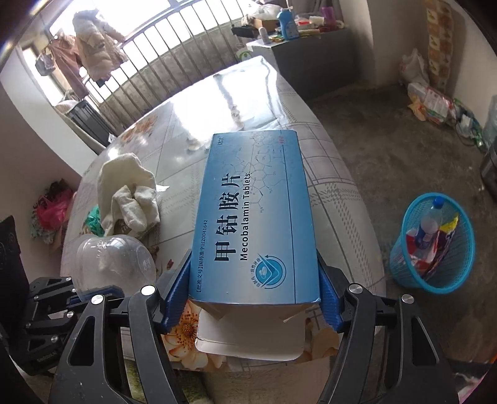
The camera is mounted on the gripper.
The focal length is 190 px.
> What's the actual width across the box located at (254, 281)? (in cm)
6.3
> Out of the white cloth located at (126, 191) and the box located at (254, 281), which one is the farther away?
white cloth
